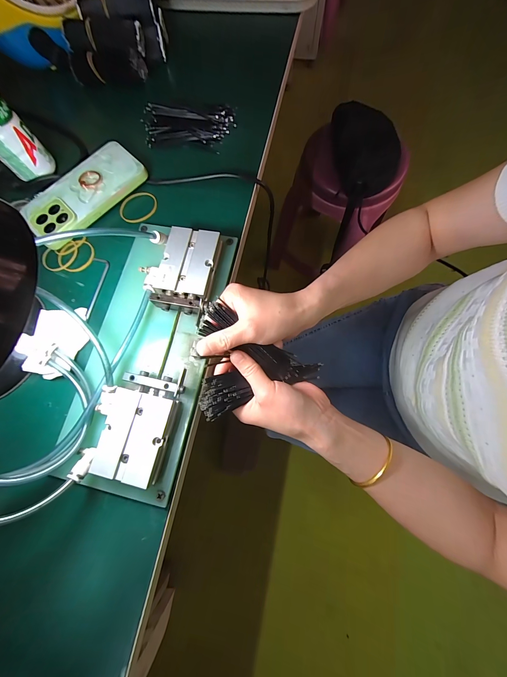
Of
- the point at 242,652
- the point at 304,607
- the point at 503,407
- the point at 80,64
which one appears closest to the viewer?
the point at 503,407

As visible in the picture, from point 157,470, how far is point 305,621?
5.049 ft

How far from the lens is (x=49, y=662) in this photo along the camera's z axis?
0.23 metres

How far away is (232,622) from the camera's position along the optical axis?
112.5 centimetres

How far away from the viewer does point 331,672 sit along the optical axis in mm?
1010

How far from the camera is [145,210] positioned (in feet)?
1.07

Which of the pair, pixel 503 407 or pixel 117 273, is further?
pixel 117 273

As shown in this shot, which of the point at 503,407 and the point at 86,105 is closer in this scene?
the point at 503,407

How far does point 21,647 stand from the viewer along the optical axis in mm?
231

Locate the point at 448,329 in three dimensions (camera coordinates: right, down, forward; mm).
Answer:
(238, -11, 312)

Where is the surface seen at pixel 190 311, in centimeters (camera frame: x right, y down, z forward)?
(-6.4, -2.8, 25.8)

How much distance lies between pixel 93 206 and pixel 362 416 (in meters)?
0.53

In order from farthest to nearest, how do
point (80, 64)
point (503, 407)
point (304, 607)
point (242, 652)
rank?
1. point (304, 607)
2. point (242, 652)
3. point (80, 64)
4. point (503, 407)

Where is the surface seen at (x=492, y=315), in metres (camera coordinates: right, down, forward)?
(0.191, -0.018, 0.204)

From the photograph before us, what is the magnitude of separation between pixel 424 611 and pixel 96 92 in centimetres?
194.9

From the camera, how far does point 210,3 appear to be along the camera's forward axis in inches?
16.05

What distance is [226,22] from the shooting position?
1.423ft

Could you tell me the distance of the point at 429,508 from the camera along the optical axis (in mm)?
237

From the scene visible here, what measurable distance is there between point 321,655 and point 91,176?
176.3 centimetres

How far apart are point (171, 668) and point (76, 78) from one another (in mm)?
1703

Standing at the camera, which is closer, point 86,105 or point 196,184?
point 196,184

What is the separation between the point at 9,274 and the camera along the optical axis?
13.0cm

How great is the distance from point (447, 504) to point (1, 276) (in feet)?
1.24
